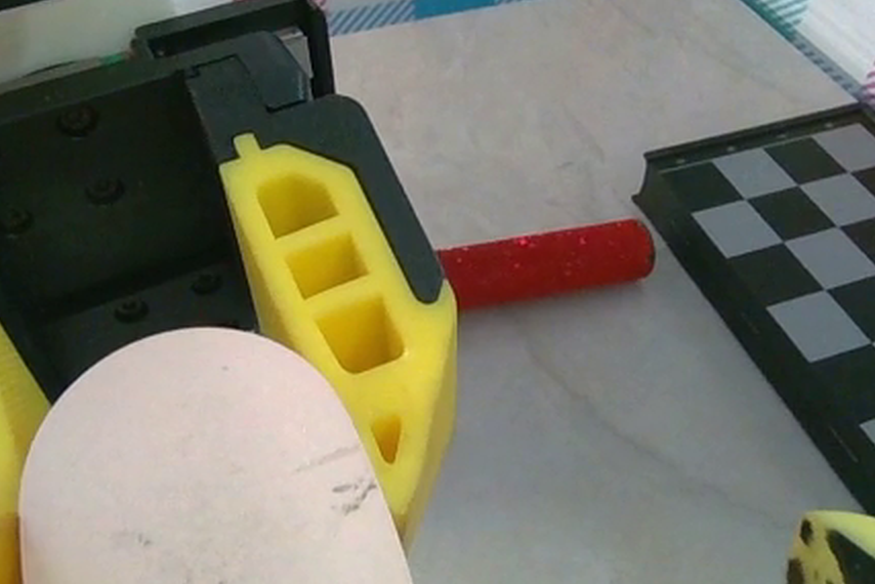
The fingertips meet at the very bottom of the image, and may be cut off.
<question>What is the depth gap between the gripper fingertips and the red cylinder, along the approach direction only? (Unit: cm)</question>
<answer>Approx. 37.1 cm.</answer>
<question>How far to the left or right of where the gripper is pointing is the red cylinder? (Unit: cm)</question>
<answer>Right: 9.0 cm.</answer>
